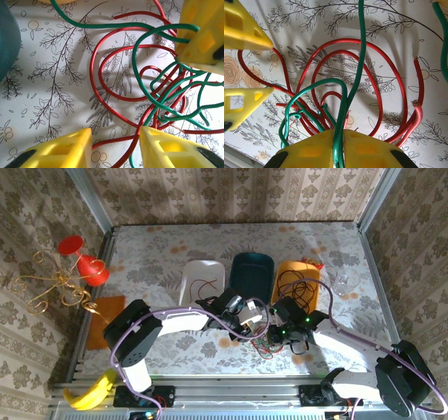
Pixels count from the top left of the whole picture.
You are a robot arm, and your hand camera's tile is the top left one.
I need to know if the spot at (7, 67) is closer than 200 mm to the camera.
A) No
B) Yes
B

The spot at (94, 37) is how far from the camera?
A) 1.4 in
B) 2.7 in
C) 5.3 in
C

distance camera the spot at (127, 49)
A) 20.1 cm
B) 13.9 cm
B

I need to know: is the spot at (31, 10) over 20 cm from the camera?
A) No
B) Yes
A

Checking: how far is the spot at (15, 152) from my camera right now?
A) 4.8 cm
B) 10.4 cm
B

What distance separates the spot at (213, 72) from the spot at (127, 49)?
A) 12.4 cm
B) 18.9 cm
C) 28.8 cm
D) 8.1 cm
D

